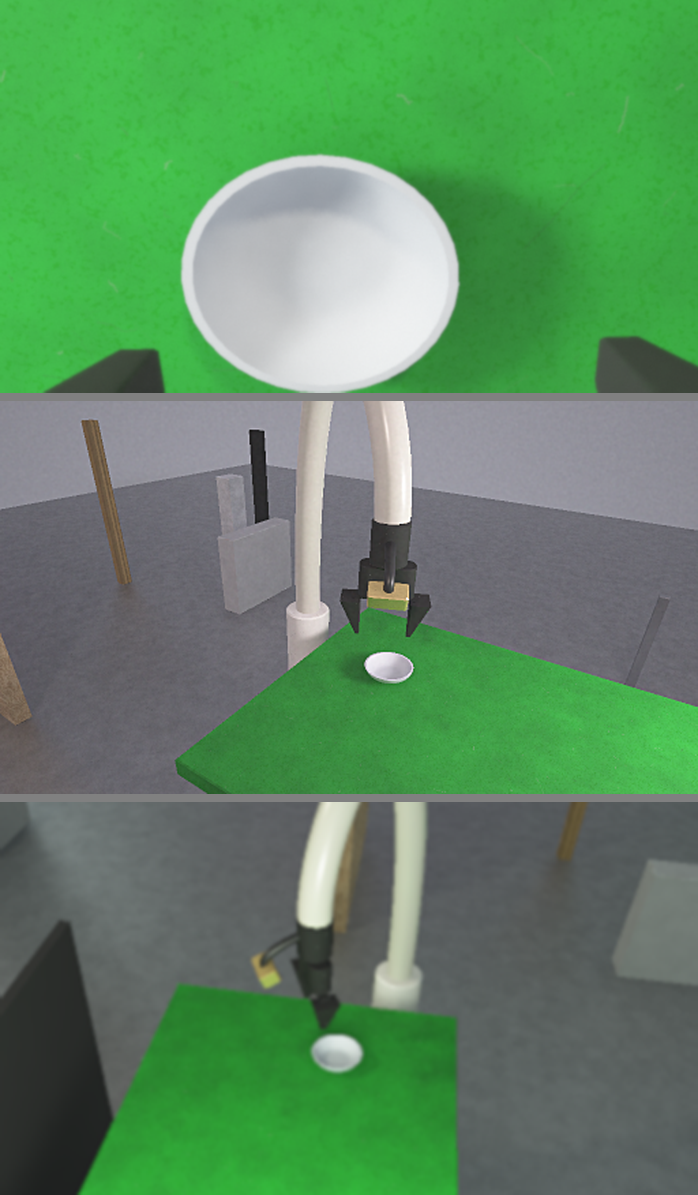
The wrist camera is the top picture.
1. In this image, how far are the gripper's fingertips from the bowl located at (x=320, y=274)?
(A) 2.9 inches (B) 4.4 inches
(B) 4.4 inches
